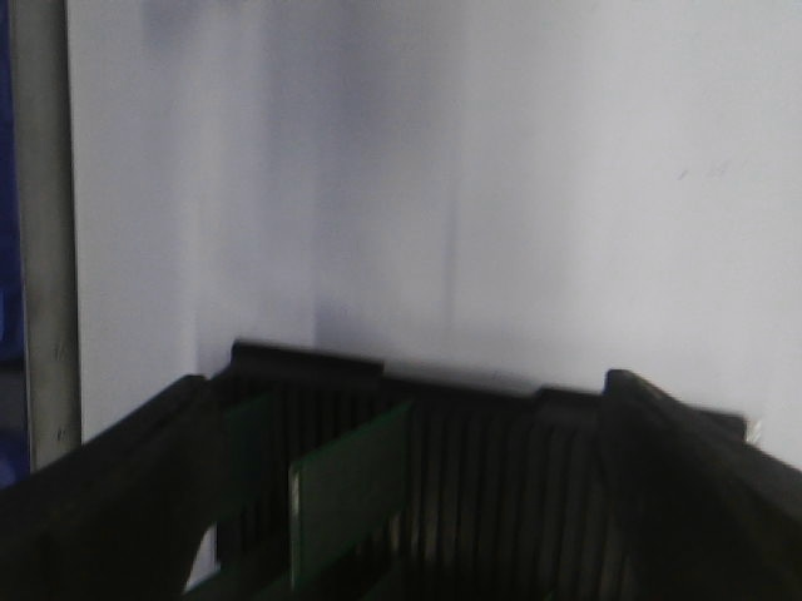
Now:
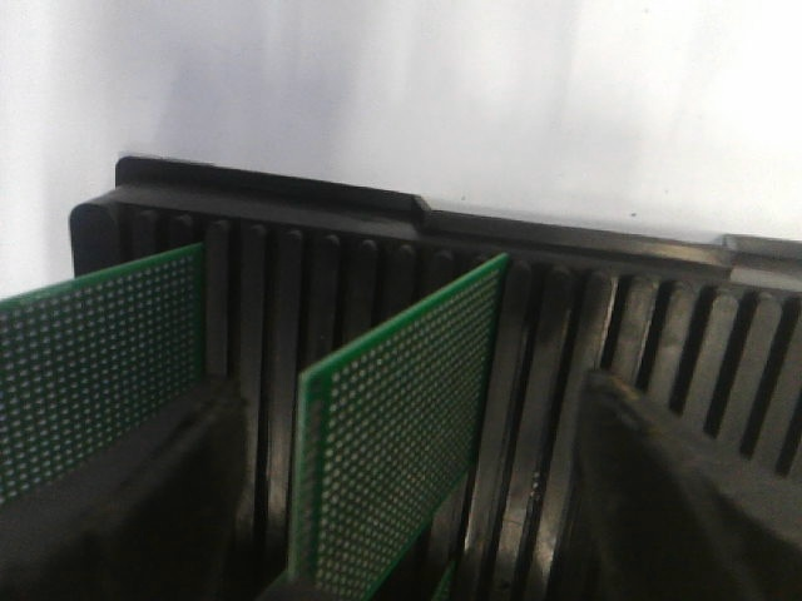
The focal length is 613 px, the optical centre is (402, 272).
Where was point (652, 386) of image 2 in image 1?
[487, 470]
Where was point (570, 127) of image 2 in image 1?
[458, 326]
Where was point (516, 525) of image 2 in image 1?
[430, 544]
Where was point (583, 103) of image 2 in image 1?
[463, 314]
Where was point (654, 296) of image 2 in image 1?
[483, 424]
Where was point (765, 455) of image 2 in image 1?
[548, 509]
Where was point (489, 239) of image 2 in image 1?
[409, 391]
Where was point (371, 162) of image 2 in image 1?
[358, 342]
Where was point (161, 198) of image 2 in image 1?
[251, 369]
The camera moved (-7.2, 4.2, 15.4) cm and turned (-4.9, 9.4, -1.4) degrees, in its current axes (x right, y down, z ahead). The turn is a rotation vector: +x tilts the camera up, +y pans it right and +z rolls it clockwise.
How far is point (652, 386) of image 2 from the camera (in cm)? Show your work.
In image 1: (487, 470)
Lens distortion: small
Corrected for the turn = (487, 470) rotated by (4.9, -9.4, 1.4) degrees = (381, 413)
Shift in x = 381 − 652 = -271 px
Pixels from centre = 381 − 402 = -21 px
Depth = (focal length × move right − pixels from centre × move ahead) ÷ shift = (613 × (-7.2) − (-21) × 15.4) ÷ (-271) = (-4413.6 − (-323.4)) ÷ (-271) = -4090.2 ÷ (-271) = 15.1 cm
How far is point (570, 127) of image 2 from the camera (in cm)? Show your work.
In image 1: (458, 326)
Lens distortion: small
Corrected for the turn = (458, 326) rotated by (4.9, -9.4, 1.4) degrees = (356, 273)
Shift in x = 356 − 570 = -214 px
Pixels from centre = 356 − 402 = -46 px
Depth = (focal length × move right − pixels from centre × move ahead) ÷ shift = (613 × (-7.2) − (-46) × 15.4) ÷ (-214) = (-4413.6 − (-708.4)) ÷ (-214) = -3705.2 ÷ (-214) = 17.3 cm
